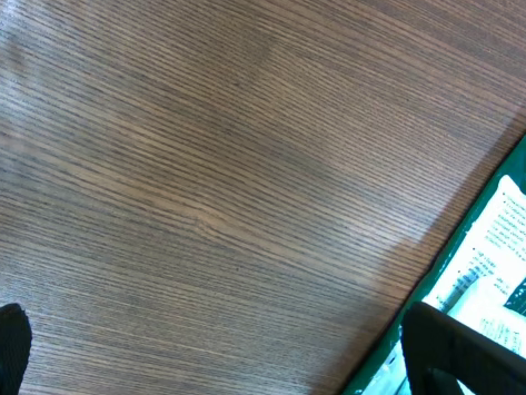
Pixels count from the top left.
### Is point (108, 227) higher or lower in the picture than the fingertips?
Higher.

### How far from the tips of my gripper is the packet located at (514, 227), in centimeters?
19.7 centimetres.

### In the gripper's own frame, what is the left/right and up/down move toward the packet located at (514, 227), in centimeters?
16.6 centimetres right; 3.2 centimetres down.

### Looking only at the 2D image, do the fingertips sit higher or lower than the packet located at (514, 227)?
Lower.

